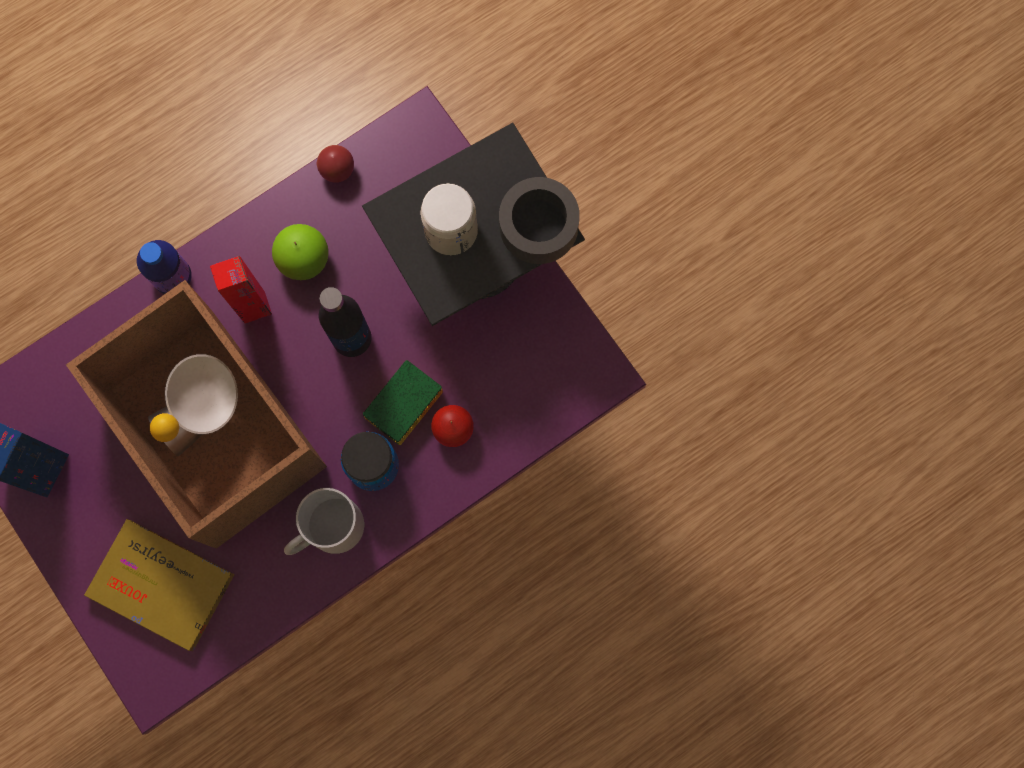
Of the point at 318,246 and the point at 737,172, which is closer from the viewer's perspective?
the point at 318,246

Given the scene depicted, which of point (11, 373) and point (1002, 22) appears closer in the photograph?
point (11, 373)

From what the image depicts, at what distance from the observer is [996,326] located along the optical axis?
2.824 metres

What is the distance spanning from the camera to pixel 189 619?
1.986m

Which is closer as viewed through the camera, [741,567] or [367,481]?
[367,481]

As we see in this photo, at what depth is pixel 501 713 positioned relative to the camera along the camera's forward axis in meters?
2.681

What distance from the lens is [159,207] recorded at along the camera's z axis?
113.76 inches

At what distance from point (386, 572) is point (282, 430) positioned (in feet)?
2.445

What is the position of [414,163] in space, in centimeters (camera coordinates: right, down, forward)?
(-15.1, -34.1, 214.6)

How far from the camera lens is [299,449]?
1887 millimetres

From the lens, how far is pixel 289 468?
1.904 m

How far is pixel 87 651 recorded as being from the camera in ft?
8.893

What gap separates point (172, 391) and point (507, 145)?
1.936ft

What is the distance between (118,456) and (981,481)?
5.498ft

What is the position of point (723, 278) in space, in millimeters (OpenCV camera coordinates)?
(434, -217, 2849)

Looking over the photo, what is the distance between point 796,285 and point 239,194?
1.169 metres

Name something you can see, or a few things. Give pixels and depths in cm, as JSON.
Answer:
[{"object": "sponge", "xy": [403, 402], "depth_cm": 203.5}, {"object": "ball", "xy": [164, 427], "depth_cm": 191.2}]

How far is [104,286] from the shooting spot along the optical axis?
285.7 centimetres
